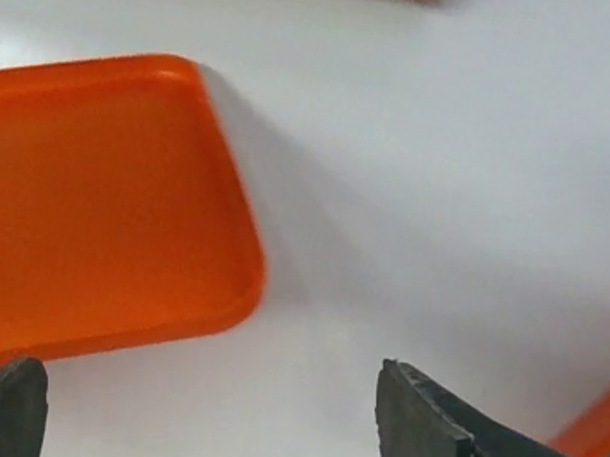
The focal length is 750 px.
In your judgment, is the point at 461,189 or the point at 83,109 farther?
the point at 461,189

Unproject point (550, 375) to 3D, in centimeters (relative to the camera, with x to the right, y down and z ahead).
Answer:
(11.0, 6.7, 34.2)

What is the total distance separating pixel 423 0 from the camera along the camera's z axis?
38.7 centimetres

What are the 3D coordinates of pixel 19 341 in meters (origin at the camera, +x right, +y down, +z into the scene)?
(-0.092, 0.036, 0.230)

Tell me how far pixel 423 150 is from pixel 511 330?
0.095 m

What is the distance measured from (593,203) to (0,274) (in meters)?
0.270

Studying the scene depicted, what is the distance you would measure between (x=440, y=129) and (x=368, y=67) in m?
0.047

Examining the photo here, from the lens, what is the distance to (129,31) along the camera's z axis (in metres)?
0.378

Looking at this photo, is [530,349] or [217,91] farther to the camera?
[217,91]

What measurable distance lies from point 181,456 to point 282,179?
137 mm

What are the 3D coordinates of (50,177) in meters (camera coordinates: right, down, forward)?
(-0.103, -0.020, 0.294)

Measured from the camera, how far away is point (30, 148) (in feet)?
1.007

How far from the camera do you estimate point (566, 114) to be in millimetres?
381

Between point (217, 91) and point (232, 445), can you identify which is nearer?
point (232, 445)

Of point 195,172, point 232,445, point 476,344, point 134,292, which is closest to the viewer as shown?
point 134,292

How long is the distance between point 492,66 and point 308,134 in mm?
99

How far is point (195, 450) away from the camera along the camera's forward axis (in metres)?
0.321

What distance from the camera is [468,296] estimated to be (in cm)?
35.0

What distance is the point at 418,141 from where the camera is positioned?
0.371m

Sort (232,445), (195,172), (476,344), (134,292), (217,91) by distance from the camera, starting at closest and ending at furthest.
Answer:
1. (134,292)
2. (195,172)
3. (232,445)
4. (476,344)
5. (217,91)

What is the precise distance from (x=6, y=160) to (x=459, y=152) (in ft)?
0.687

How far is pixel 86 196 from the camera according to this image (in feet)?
0.943

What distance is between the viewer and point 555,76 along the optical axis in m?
0.386
